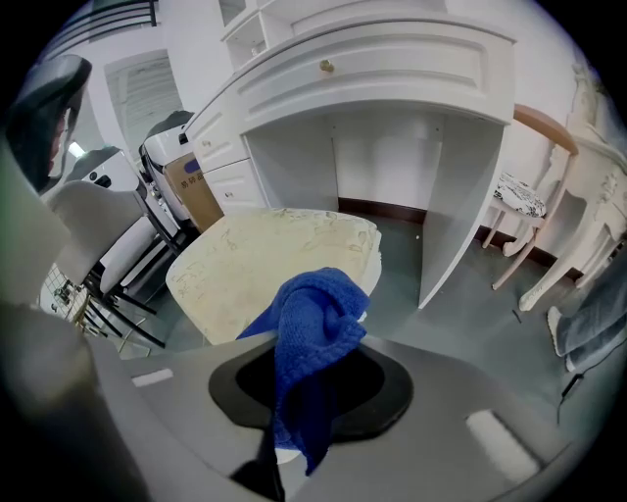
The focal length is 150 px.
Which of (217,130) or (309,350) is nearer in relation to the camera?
(309,350)

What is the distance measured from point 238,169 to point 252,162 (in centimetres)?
7.1

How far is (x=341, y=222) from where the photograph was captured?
20.8 cm

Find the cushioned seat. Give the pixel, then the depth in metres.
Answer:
[265, 260], 0.180 metres

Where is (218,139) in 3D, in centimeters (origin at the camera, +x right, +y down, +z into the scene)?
(-32.7, -38.9, 37.5)

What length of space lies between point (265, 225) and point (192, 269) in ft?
0.473

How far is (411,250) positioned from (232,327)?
830mm

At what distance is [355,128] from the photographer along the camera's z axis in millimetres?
643

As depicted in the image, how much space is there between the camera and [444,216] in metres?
0.427

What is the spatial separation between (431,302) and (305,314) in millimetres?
658

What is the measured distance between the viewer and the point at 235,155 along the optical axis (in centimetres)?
39.7

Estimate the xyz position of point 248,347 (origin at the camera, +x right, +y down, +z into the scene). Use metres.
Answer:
(-0.037, 0.052, 0.069)

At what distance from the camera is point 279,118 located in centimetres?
25.8

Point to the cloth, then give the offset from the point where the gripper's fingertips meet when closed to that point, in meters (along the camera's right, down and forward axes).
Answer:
(313, 334), offset (0.006, -0.008, -0.030)

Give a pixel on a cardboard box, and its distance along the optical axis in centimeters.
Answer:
(191, 191), 72.1 centimeters

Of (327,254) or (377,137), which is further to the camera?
(377,137)

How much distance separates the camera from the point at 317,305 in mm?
93

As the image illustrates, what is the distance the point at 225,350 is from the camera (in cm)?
6.4

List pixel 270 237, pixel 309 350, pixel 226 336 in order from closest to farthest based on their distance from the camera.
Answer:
pixel 309 350, pixel 226 336, pixel 270 237

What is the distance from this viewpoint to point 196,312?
5.77 inches
